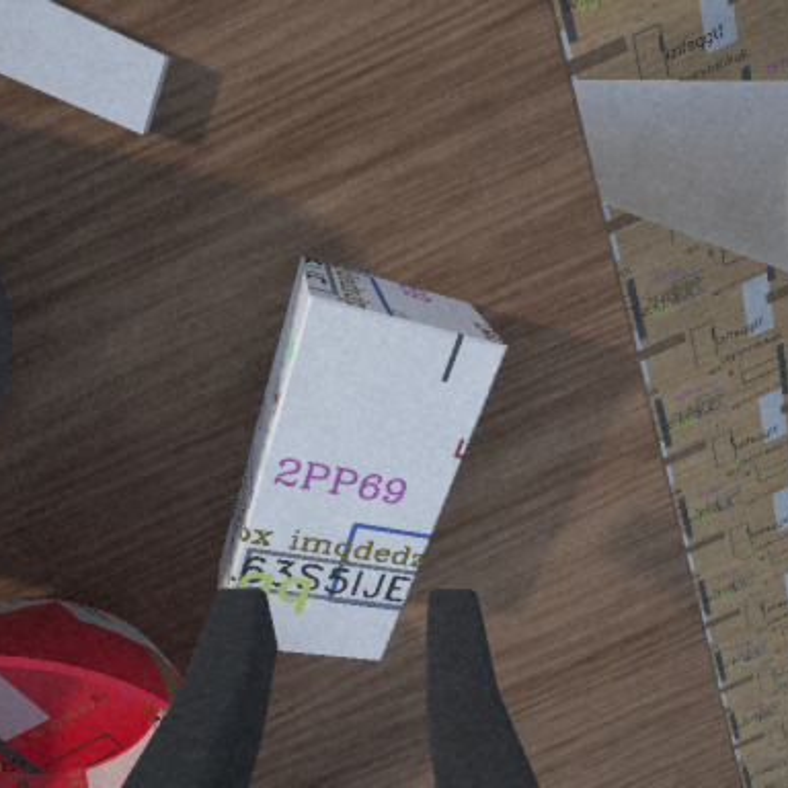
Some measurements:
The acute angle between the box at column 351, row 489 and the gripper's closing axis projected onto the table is 72°.
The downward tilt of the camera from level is 63°.
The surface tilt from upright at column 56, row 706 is 90°.
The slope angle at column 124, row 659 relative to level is 66°.
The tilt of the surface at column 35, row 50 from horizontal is 0°.
